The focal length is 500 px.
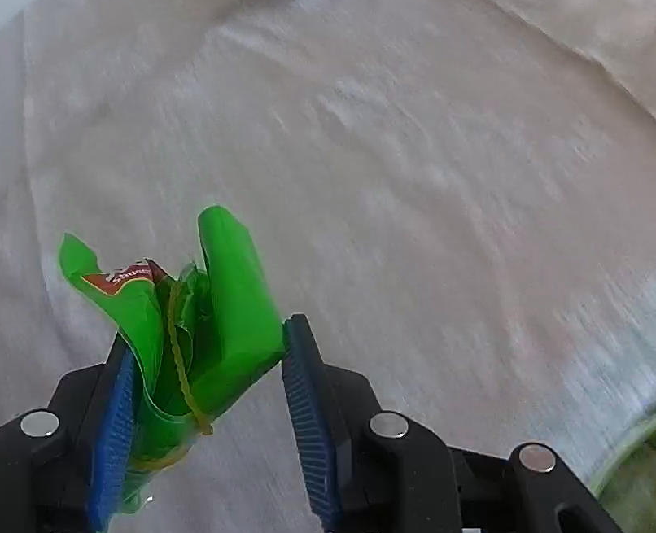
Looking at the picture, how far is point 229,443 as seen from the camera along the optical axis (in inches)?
7.65

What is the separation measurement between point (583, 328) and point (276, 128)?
176 millimetres

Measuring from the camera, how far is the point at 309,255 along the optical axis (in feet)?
0.721

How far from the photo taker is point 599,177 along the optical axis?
0.642 ft

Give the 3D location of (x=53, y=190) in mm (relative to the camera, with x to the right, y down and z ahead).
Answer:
(-173, -46, 281)

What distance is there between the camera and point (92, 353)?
227mm

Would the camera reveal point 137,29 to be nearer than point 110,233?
No

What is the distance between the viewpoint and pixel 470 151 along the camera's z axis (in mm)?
218

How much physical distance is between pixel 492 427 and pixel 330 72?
0.634ft

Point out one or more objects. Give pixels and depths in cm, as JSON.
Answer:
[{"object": "green wrapper", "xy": [206, 322], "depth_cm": 12.1}]

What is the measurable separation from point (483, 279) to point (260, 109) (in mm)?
148

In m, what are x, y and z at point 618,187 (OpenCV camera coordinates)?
(0.129, -0.029, 0.192)

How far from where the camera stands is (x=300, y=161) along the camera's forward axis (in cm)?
24.1

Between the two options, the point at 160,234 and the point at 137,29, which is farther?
the point at 137,29

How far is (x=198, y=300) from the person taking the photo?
12.3 cm

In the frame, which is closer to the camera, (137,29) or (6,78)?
(137,29)

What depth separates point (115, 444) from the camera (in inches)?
3.00

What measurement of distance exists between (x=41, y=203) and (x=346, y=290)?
8.13 inches
